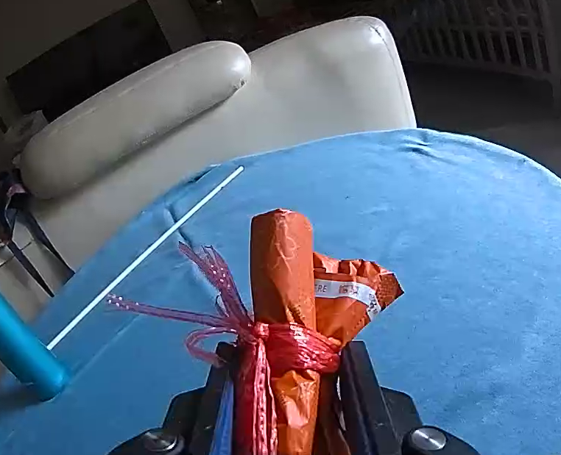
Nearer to camera: pixel (513, 117), or pixel (324, 381)?
Answer:
pixel (324, 381)
distance camera pixel (321, 260)
(Unit: millimetres) A rough figure will do.
Answer:
approx. 133 mm
Checking: how far is pixel (28, 116) from my camera right now? (Unit: millimetres) A rough figure will do.
Answer:
approx. 2858 mm
the depth at pixel (107, 434)? (Unit: millimetres) A rough figure will do.
Answer:
approx. 442 mm
quick check: pixel (137, 391) or pixel (291, 449) closer to cam?
Answer:
pixel (291, 449)
how far is it pixel (291, 449) to pixel (107, 434)
(Unit: millimetres) A rough figure will do.
Answer:
approx. 440 mm
